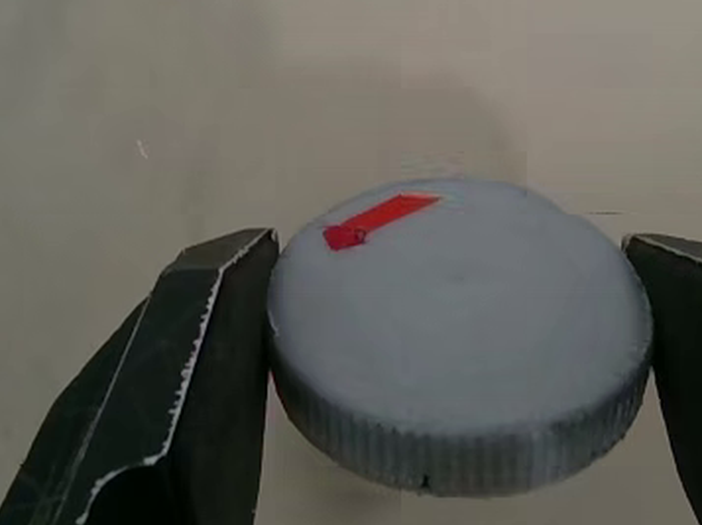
Would a 7cm slot accommodate the grey lid widthwise? (yes/no)
Answer:
yes
Range to the grey lid (centimeters)?
Answer:
8.4cm
